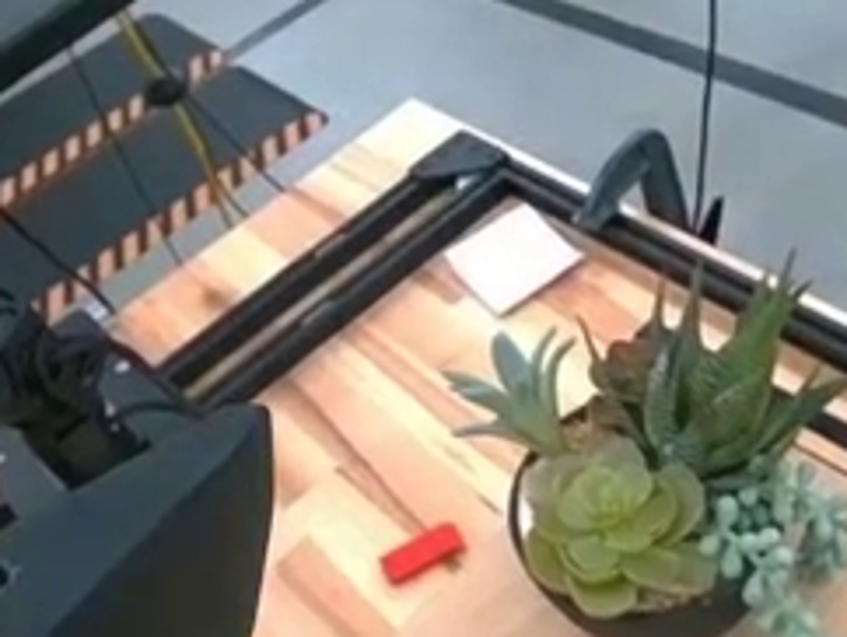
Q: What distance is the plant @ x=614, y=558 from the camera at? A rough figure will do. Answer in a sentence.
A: It's about 15 inches away.
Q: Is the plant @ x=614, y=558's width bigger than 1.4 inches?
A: Yes.
